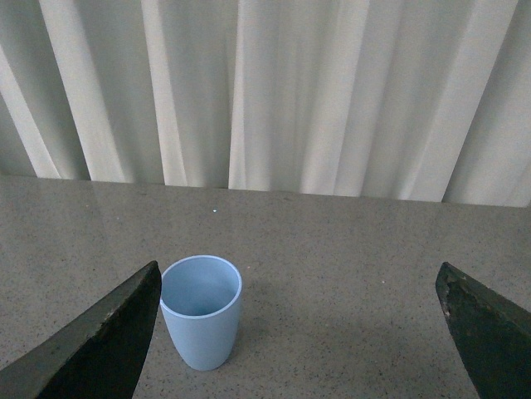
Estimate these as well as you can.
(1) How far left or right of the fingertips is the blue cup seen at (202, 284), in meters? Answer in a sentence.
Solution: The sideways correction needed to align the end effector with the blue cup seen at (202, 284) is 0.077 meters to the left.
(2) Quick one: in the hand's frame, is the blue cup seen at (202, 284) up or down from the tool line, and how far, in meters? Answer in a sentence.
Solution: The TCP, moving up or down in the gripper's frame to center on the blue cup seen at (202, 284), needs to go 0.185 meters down.
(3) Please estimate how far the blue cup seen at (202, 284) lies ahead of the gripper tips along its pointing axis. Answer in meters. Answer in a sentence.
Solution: Along where the gripper points, the separation between its tips and the blue cup seen at (202, 284) is 0.189 meters.
